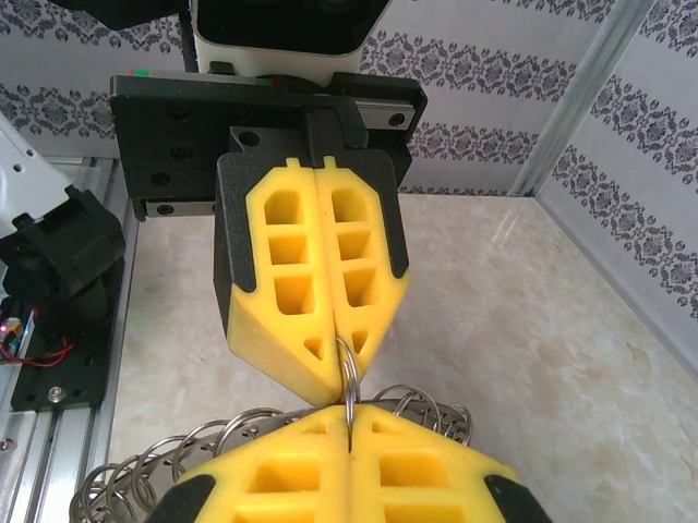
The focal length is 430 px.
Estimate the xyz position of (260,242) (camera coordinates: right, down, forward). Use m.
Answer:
(-0.023, -0.006, 0.109)

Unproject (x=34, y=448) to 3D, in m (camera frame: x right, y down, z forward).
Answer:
(-0.262, 0.152, 0.353)

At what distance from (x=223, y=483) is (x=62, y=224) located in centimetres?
36.3

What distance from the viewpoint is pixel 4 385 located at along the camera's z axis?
1.261ft

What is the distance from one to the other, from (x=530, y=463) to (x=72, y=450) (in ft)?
1.409

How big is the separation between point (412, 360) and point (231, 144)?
1.369 feet

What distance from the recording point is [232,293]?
0.343ft

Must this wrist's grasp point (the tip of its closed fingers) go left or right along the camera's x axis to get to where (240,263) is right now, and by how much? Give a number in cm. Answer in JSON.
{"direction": "left", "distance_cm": 2.7}

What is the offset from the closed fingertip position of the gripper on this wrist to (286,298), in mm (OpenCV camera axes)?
(-18, -27, 23)

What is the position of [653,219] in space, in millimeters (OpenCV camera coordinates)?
(479, -73, 667)

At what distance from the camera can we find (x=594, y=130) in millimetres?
765

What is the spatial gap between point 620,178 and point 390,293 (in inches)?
30.07

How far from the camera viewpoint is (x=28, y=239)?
0.323m

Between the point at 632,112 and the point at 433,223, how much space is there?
0.373m

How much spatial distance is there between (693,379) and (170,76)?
0.718 m

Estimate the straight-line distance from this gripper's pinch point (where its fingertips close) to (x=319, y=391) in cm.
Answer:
2.1

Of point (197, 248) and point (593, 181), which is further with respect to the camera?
point (593, 181)

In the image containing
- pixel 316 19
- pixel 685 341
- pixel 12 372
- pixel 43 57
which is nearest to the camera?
pixel 316 19

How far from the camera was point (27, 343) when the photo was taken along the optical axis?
16.19 inches

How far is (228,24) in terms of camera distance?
4.90 inches

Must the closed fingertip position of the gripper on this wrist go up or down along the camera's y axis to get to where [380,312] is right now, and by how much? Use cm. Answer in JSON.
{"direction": "up", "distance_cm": 2.3}

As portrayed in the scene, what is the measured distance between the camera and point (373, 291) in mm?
122

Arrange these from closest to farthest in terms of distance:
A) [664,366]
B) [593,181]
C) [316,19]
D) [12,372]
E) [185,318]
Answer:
[316,19], [12,372], [185,318], [664,366], [593,181]

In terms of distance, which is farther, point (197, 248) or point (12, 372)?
point (197, 248)

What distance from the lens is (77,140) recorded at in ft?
2.024

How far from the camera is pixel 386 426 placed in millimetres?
81

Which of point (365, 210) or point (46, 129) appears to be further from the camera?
point (46, 129)
